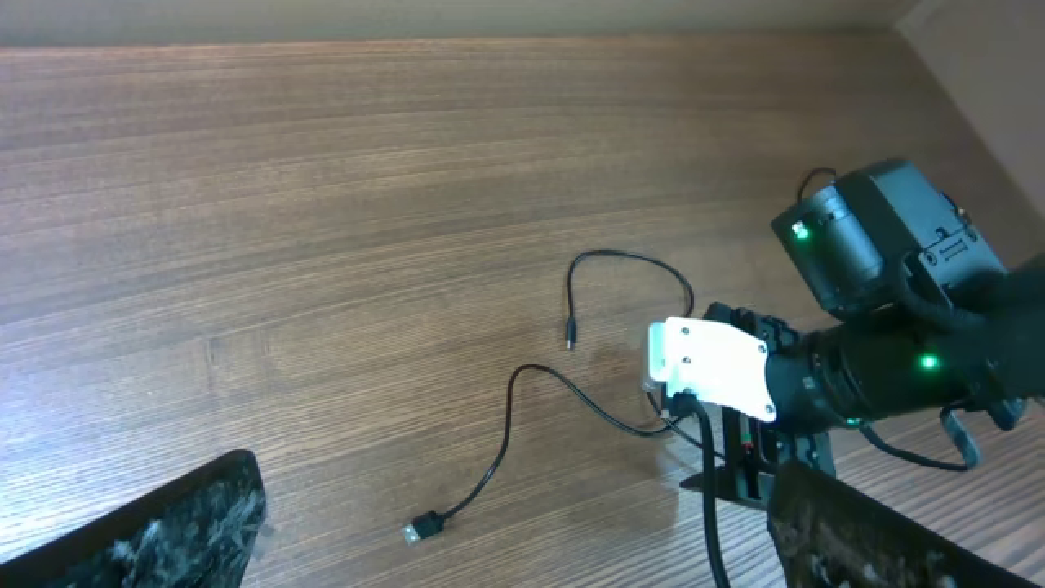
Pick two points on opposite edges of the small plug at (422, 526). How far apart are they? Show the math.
Real span: about 2.8 cm
Opposite edges: (403, 535), (442, 518)
Span in pixels = sqrt((442 - 403)^2 + (535 - 518)^2) = 43 px
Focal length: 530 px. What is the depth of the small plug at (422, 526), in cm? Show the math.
Distance from the camera = focal length * real span / span in pixels = 530 * 2.8 / 43 = 34.5 cm
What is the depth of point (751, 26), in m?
0.702
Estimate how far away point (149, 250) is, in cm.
38.5
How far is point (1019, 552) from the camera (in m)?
0.463
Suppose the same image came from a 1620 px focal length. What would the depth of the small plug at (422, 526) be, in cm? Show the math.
Distance from the camera = focal length * real span / span in pixels = 1620 * 2.8 / 43 = 105.5 cm
